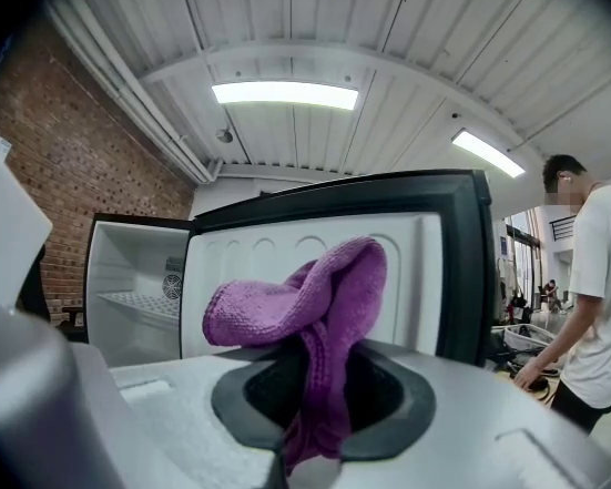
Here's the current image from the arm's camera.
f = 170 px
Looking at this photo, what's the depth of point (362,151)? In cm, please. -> 197.4
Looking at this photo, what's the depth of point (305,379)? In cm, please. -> 8.1
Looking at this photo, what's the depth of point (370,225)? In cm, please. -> 11.8
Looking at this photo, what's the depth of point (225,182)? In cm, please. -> 263.8
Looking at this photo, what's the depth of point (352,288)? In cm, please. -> 8.8
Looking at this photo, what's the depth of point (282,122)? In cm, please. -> 170.7
